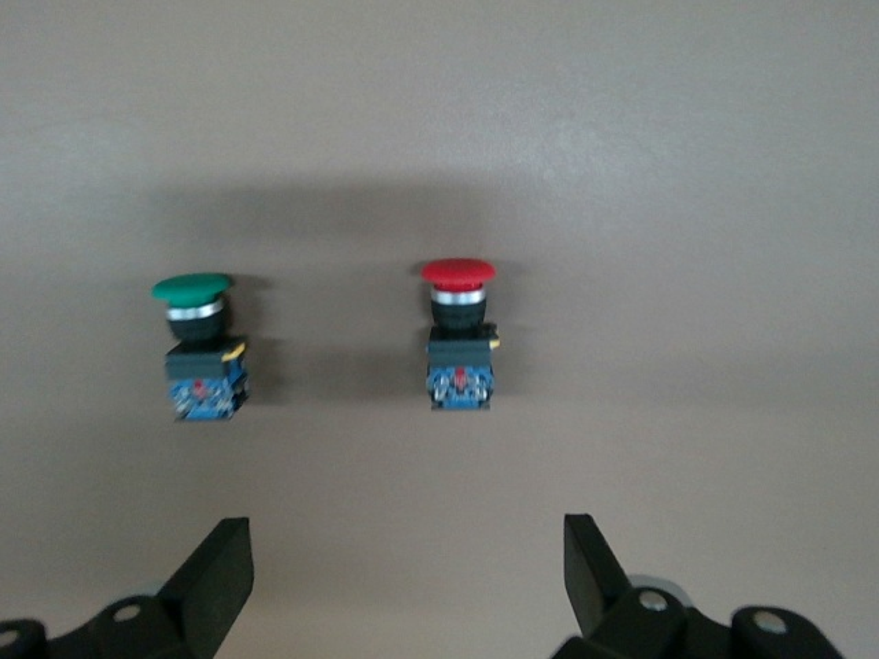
What's the along-axis gap between the gripper tips and the green-capped button near 197,345? [m] Just the number.

0.141

Move the jaws to point at the green-capped button near 197,345: how far each way? [m] Just the number. Positive means right and down.

-0.127, -0.036

Is the red button near 459,337 less than 0.2 metres from where the fingers end?

Yep

